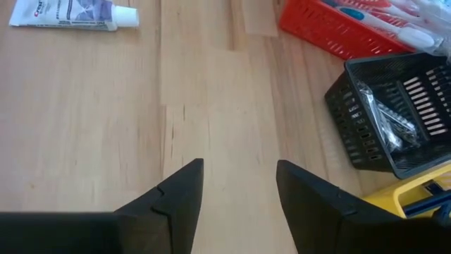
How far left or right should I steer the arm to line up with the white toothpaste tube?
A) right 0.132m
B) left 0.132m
B
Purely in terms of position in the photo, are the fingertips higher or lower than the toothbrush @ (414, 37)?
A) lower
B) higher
A
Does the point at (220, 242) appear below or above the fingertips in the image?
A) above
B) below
B
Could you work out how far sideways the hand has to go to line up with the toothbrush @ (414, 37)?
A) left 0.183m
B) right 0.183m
B
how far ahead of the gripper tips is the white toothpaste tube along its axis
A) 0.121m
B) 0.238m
A
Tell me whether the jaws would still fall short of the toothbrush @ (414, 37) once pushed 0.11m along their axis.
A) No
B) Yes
B
